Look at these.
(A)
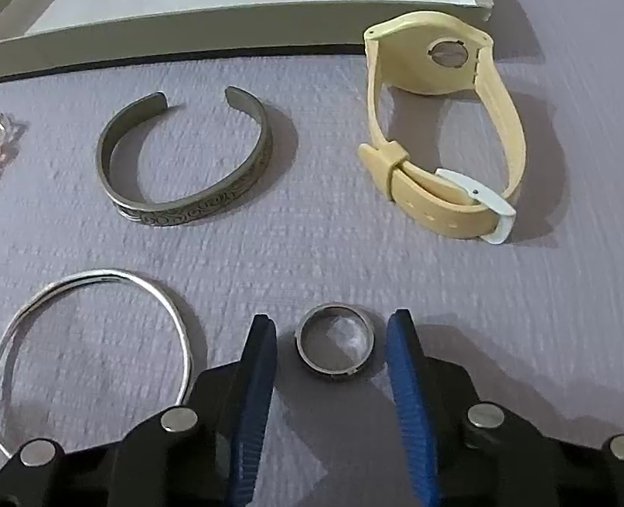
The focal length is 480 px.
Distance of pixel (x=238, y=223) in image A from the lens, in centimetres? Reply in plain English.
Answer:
Depth: 15.6 centimetres.
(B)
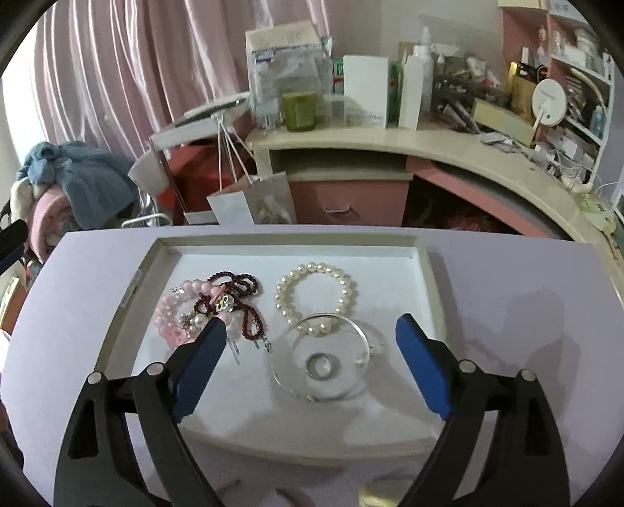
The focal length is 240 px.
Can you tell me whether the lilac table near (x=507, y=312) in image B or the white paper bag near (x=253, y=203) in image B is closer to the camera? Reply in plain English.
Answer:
The lilac table is closest.
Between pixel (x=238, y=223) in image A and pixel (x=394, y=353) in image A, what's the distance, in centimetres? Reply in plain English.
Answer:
It comes to 7.0 centimetres.
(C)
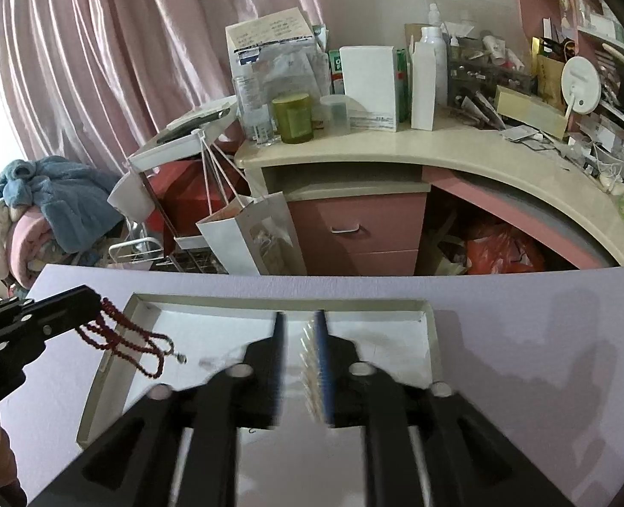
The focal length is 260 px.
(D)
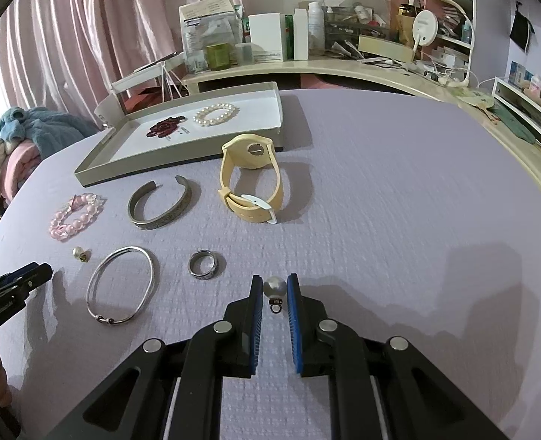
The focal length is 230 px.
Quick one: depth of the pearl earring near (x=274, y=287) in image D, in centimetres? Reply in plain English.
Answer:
It's 12.7 centimetres away.
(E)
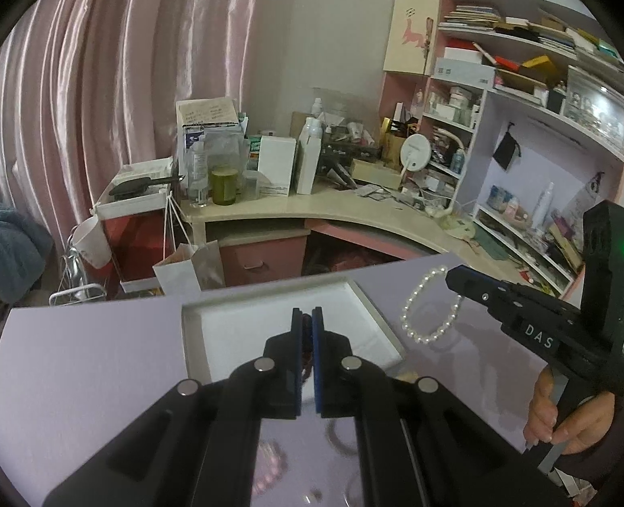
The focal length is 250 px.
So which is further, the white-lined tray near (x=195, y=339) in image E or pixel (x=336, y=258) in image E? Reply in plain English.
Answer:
Pixel (x=336, y=258) in image E lies farther out.
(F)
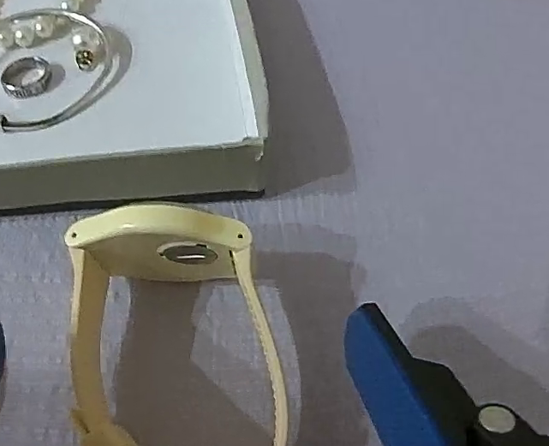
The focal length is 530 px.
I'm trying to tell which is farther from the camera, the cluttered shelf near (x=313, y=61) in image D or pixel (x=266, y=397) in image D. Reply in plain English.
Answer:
The cluttered shelf near (x=313, y=61) in image D sits farther back.
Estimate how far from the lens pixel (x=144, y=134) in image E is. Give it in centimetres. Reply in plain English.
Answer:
Around 65.8 centimetres.
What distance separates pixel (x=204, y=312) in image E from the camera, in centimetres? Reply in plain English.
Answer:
Roughly 35.9 centimetres.
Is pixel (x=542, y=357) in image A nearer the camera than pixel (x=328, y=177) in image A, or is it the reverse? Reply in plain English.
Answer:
Closer: pixel (x=542, y=357) in image A
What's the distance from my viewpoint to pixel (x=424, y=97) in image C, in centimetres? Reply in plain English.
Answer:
Approximately 44.4 centimetres.
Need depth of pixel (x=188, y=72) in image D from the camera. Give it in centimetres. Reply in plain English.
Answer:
It's about 64.0 centimetres away.
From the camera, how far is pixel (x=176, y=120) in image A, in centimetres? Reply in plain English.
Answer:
About 18.5 centimetres from the camera.
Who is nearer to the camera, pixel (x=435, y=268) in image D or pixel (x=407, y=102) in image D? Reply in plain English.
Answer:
Pixel (x=435, y=268) in image D, it seems.
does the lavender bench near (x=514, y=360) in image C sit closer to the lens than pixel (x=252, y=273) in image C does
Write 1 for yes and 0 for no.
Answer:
1
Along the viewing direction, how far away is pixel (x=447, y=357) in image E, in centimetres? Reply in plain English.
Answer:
It's roughly 35.9 centimetres from the lens.
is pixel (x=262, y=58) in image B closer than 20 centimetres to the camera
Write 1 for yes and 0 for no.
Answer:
0
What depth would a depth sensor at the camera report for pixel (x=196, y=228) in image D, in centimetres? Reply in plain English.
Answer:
That's 18.1 centimetres.
